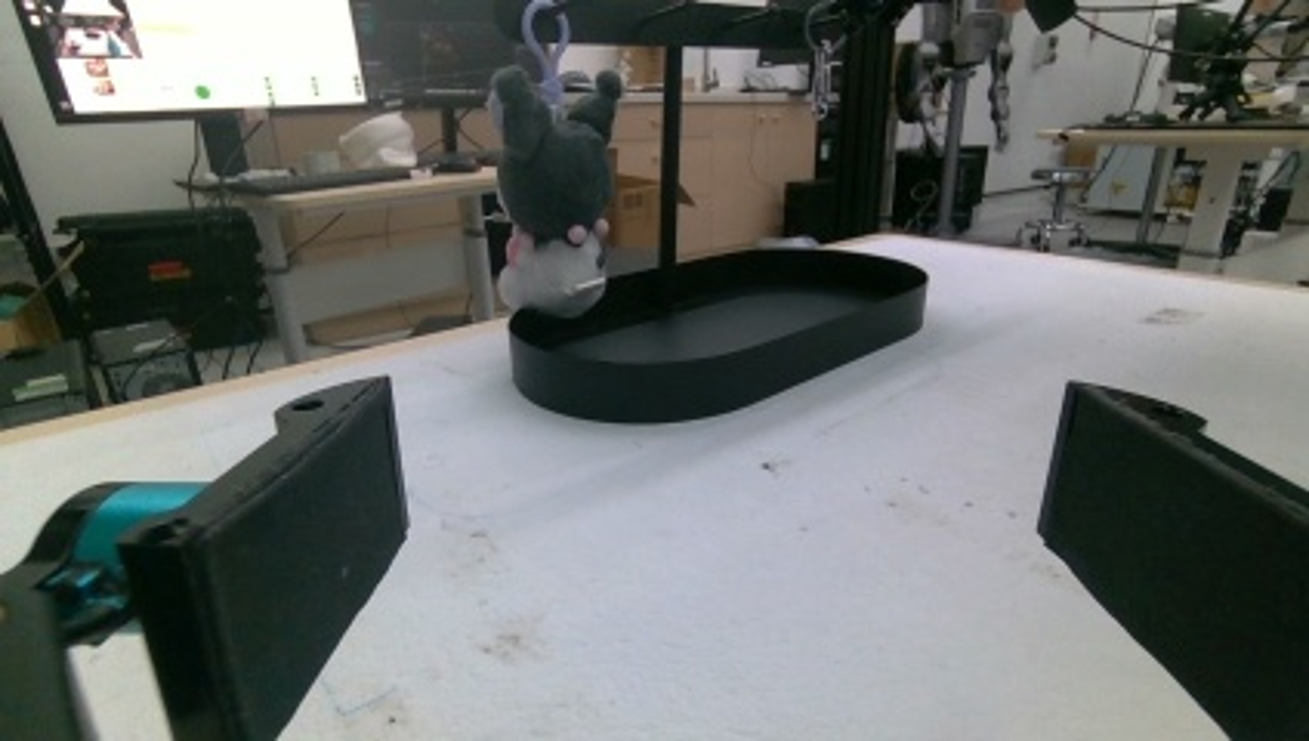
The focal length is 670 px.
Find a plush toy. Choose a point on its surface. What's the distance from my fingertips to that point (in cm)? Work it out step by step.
Where the fingertips would meet: at (712, 415), depth: about 11.4 cm
Plush toy: at (557, 177), depth: about 33.5 cm
Forward = object depth - fingertip depth = 33.5 - 11.4 = 22.1 cm
Right of the fingertips: about -5.9 cm
Down from the fingertips: about -10.4 cm
Distance = sqrt(forward^2 + right^2 + down^2) = sqrt(22.1^2 + (-5.9)^2 + (-10.4)^2) = 25.1 cm
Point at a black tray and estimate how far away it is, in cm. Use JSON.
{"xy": [705, 331], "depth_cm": 43.2}
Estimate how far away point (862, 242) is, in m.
0.70
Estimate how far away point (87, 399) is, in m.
1.17
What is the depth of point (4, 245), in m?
2.13
